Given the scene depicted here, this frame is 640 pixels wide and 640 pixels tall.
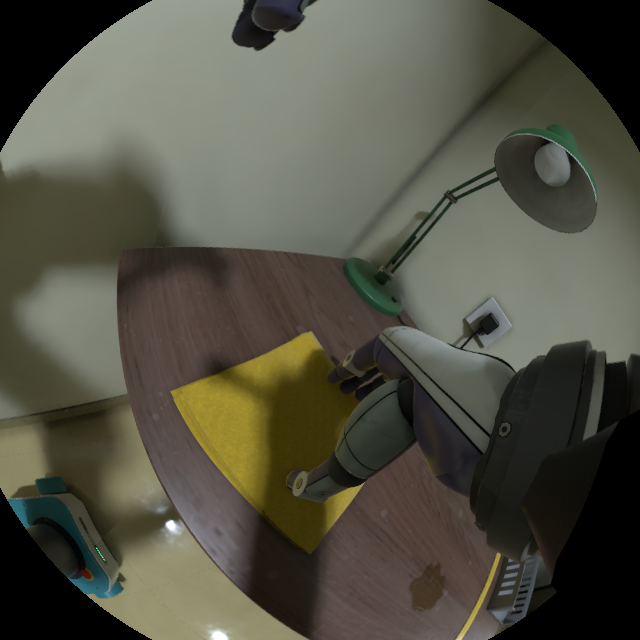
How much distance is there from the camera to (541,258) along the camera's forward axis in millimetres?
278

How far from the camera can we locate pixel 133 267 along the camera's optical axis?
17.3 centimetres

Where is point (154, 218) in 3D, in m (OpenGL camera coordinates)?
(-0.242, 0.148, -0.229)

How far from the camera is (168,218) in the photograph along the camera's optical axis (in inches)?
9.65

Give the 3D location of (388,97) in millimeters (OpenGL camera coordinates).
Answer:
(118, 384, -220)

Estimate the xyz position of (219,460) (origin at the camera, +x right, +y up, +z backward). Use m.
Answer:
(-0.073, -0.103, -0.124)

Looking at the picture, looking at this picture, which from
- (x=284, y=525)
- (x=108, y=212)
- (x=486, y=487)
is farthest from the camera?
(x=108, y=212)

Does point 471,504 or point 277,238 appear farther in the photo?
point 277,238

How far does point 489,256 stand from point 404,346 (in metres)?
0.459

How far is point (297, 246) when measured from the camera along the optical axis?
18.89 inches

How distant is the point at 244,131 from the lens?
0.200 metres

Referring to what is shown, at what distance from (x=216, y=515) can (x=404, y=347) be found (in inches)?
6.66

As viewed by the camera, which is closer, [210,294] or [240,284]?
[210,294]

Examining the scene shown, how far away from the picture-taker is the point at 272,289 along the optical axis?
0.284 m

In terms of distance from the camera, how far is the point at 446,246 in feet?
1.416

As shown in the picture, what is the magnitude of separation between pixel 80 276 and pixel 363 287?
1.704ft

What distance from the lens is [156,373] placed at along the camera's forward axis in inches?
5.45

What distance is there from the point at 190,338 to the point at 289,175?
296 mm

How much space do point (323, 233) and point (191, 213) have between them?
0.305 metres

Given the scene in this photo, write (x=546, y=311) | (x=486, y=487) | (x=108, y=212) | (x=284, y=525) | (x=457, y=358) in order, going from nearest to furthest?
(x=486, y=487) → (x=457, y=358) → (x=284, y=525) → (x=108, y=212) → (x=546, y=311)

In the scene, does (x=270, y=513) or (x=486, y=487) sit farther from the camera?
(x=270, y=513)

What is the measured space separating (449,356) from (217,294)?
23.0 centimetres

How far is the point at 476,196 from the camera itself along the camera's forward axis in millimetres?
353
